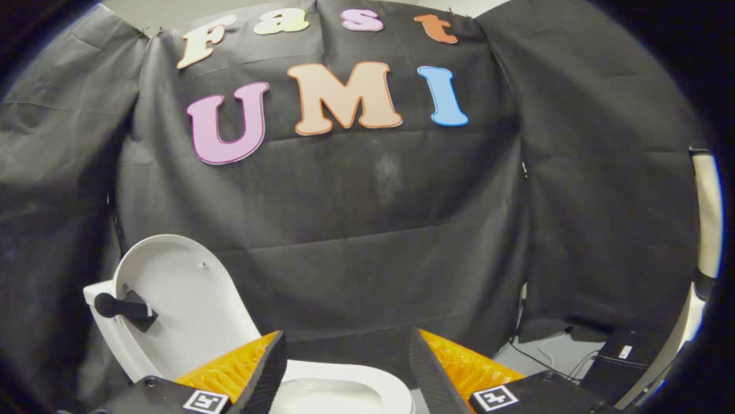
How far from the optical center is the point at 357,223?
76.9cm

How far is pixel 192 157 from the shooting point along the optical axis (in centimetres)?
71.4

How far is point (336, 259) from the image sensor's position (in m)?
0.749

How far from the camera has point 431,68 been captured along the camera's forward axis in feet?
2.749

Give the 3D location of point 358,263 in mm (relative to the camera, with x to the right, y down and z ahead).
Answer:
(-28, 194, 760)

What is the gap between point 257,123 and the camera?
0.730 meters

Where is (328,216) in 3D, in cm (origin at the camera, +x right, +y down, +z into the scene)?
(-11.4, 3.0, 75.6)

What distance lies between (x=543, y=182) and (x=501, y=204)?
0.786 feet

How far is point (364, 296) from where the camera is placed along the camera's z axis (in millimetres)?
755

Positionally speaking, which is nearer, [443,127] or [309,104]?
[309,104]

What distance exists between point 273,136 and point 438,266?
70.8 cm

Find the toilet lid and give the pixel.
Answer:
[189,297]

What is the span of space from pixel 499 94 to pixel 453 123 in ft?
1.189

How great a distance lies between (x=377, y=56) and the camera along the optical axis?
2.596ft

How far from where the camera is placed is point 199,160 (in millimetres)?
717

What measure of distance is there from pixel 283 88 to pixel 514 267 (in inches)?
42.83

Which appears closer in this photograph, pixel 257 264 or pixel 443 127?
pixel 257 264
